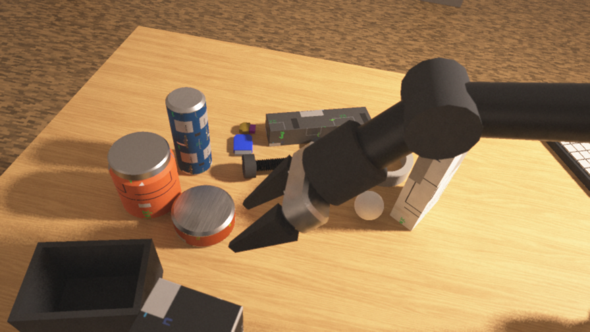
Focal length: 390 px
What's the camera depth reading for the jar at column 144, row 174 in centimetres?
47.4 cm
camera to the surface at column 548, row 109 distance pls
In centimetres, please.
29.1 cm
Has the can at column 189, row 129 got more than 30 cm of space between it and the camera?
yes
